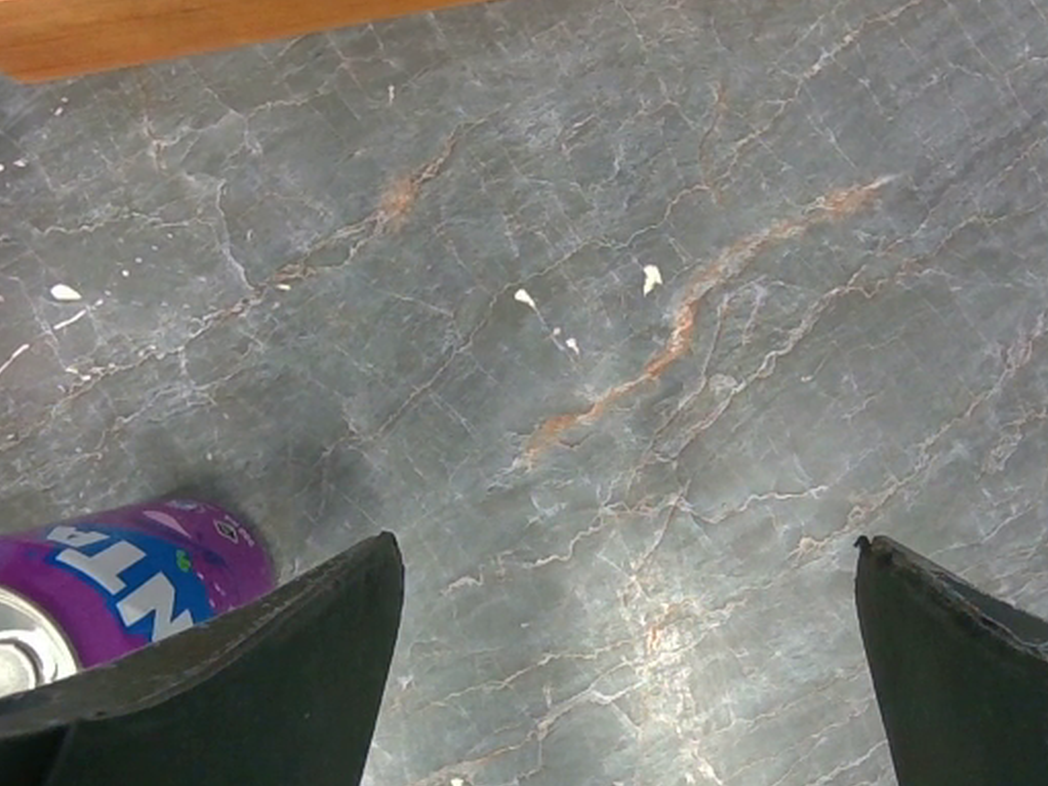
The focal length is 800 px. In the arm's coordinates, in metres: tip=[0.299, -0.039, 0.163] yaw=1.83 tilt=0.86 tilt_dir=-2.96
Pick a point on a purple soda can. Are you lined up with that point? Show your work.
Purple soda can: pixel (83, 592)
Going straight down, the gripper lands at: (593, 503)
Gap right in the image ≈ -0.125 m
Gap up in the image ≈ -0.012 m
Image right, in the arm's axes = (cos(yaw), sin(yaw)) = (cos(1.83), sin(1.83)) = (-0.256, 0.967)
Image up, in the arm's axes = (-sin(yaw), cos(yaw)) = (-0.967, -0.256)
Move = gap right × image right + gap up × image up = -0.125 × (-0.256, 0.967) + (-0.012) × (-0.967, -0.256) = (0.044, -0.118) m
New position = tip + move = (0.299, -0.039) + (0.044, -0.118) = (0.343, -0.157) m
Distance to move = √(0.044² + (-0.118)²) = 0.126 m
Lined up (within 0.02 m)? 0.126 ≥ 0.02, so no
